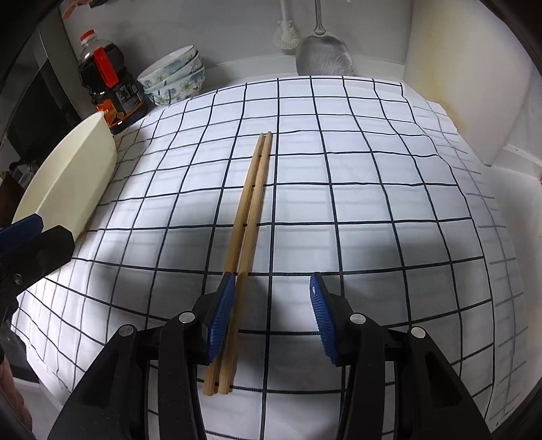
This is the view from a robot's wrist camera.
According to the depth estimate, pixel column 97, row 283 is 15 centimeters from the camera.
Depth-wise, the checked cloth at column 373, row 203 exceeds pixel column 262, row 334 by 4 centimeters.
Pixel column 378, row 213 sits 15 centimeters from the camera.
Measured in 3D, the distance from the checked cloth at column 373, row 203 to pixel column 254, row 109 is 20 centimeters.
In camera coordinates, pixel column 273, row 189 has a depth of 17 centimeters.
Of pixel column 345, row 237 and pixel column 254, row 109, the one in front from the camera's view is pixel column 345, row 237.
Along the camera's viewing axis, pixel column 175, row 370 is 5 centimeters out.
